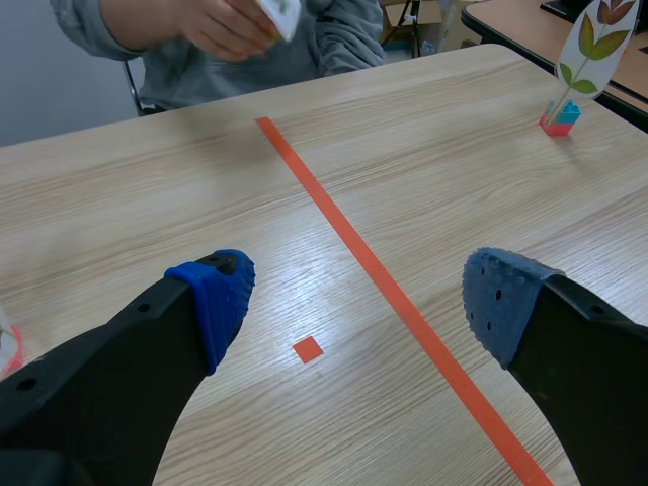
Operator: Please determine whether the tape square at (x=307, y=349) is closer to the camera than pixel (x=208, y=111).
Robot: yes
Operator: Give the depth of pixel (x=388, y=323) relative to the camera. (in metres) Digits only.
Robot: 0.372
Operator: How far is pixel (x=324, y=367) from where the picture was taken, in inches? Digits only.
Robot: 13.4
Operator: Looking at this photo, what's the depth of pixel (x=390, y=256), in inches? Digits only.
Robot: 16.5
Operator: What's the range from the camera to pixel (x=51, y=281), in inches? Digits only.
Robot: 14.4
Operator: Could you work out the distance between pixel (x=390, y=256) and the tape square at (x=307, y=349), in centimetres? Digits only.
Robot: 13.7
